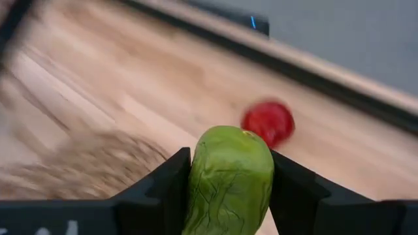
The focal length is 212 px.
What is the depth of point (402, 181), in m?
0.24
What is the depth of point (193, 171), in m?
0.08
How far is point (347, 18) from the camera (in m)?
0.29
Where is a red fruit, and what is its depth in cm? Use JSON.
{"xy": [267, 123], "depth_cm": 24.3}
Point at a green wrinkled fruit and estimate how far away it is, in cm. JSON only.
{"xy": [228, 179], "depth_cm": 7.5}
